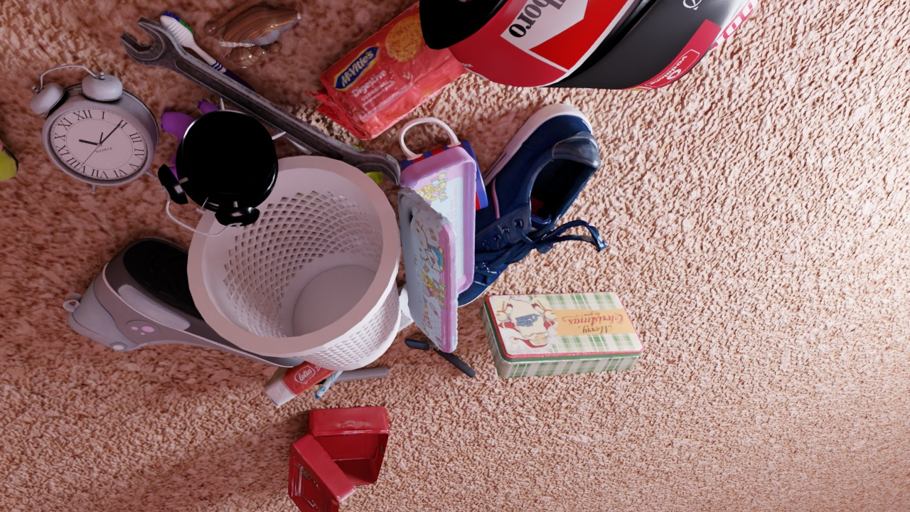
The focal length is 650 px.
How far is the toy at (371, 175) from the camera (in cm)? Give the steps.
Edges: (289, 139), (383, 181)
Physical size ≈ 11.0 cm
Size in the image = √((383 - 289)² + (181 - 139)²) = 103 px
Distance = focal length × physical size / size in the image = 650 × 11.0 / 103 = 69.4 cm
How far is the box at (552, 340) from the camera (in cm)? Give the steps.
Edges: (487, 339), (634, 329)
Physical size ≈ 20.1 cm
Size in the image = √((634 - 487)² + (339 - 329)²) = 147 px
Distance = focal length × physical size / size in the image = 650 × 20.1 / 147 = 88.9 cm
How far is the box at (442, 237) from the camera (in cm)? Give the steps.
Edges: (447, 148), (447, 352)
Physical size ≈ 20.4 cm
Size in the image = 352 - 148 = 204 px
Distance = focal length × physical size / size in the image = 650 × 20.4 / 204 = 65.0 cm
